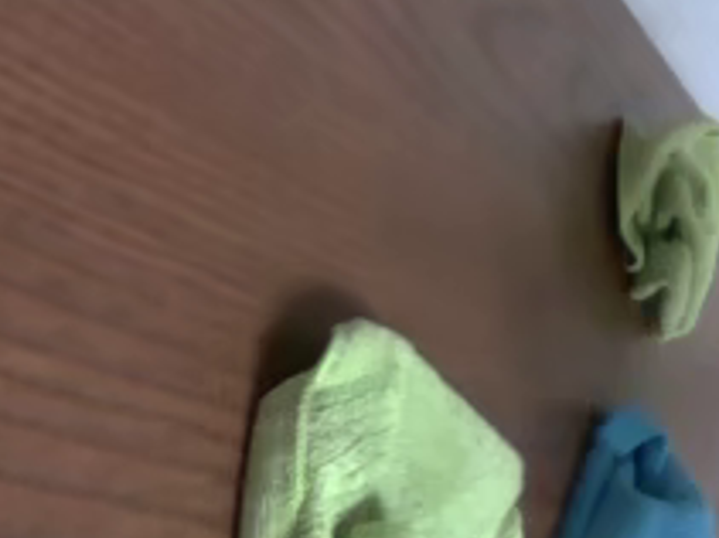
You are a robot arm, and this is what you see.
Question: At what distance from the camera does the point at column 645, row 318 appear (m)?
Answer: 0.811

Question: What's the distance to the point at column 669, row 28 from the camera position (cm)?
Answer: 81.2

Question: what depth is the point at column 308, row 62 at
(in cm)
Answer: 39.8

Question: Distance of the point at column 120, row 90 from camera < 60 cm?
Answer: yes

